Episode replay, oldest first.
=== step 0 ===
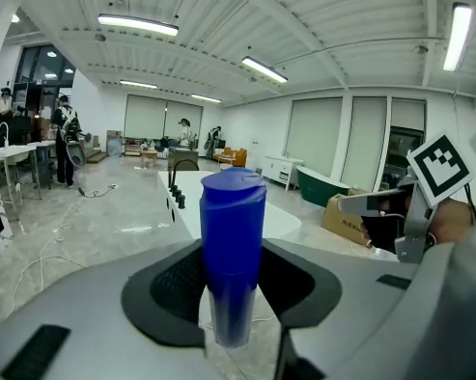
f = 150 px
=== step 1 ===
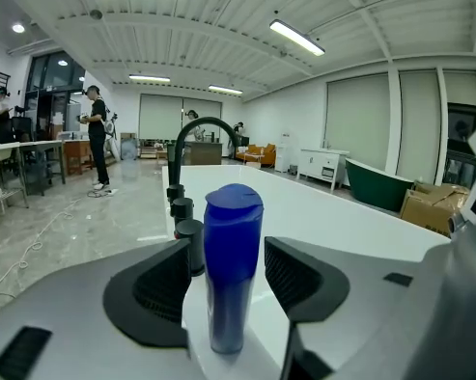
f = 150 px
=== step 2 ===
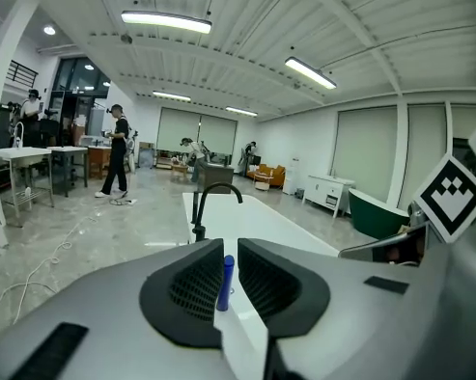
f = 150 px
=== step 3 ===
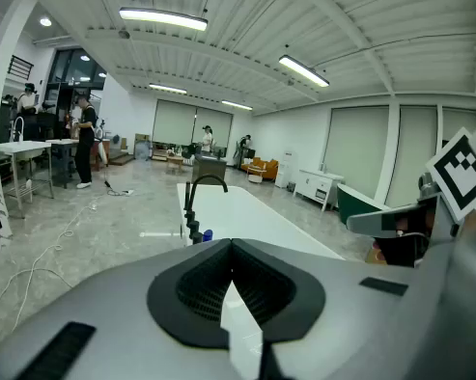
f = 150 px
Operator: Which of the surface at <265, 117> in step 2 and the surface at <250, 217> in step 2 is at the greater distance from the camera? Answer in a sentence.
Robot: It would be the surface at <265, 117> in step 2.
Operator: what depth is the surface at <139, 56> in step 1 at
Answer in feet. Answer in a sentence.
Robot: Its depth is about 7.4 ft.
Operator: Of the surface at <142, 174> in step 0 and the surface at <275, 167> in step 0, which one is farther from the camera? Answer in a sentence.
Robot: The surface at <275, 167> in step 0 is more distant.
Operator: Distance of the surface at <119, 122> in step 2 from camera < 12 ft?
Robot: yes
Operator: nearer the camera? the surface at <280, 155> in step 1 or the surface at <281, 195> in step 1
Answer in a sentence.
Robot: It looks like the surface at <281, 195> in step 1 is nearer.
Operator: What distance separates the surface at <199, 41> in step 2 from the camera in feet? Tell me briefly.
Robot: Roughly 5.5 ft.
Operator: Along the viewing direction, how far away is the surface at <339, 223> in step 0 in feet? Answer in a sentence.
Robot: It's about 6.1 ft away.
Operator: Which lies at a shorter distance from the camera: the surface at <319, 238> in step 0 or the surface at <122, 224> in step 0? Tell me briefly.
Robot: The surface at <122, 224> in step 0.
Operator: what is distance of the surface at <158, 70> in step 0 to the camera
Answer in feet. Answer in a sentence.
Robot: The surface at <158, 70> in step 0 sits about 10.0 ft away.
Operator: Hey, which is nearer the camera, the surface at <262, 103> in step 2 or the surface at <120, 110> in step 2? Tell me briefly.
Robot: The surface at <120, 110> in step 2.
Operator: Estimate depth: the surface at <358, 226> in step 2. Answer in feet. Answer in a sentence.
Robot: The surface at <358, 226> in step 2 sits about 7.5 ft away.
